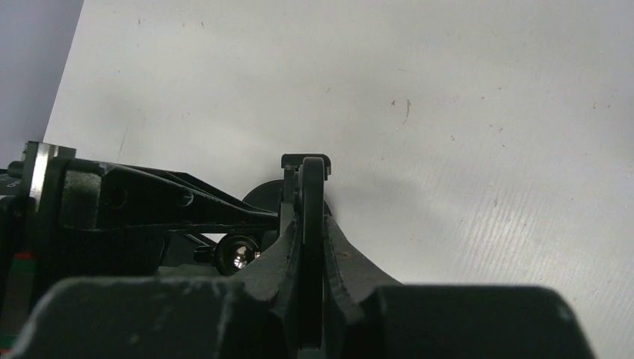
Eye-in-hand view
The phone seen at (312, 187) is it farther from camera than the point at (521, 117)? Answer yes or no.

No

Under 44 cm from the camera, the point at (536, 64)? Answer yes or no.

Yes

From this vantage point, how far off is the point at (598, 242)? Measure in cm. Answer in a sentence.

The point at (598, 242) is at a depth of 26.6 cm.

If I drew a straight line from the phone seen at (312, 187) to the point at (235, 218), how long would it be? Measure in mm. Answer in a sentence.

Measured in 3D, the distance from the phone seen at (312, 187) to the point at (235, 218) is 63 mm.

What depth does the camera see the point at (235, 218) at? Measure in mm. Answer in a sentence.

Measured from the camera, the point at (235, 218) is 165 mm away.

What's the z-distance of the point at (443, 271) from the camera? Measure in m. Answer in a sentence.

The point at (443, 271) lies at roughly 0.313 m from the camera.

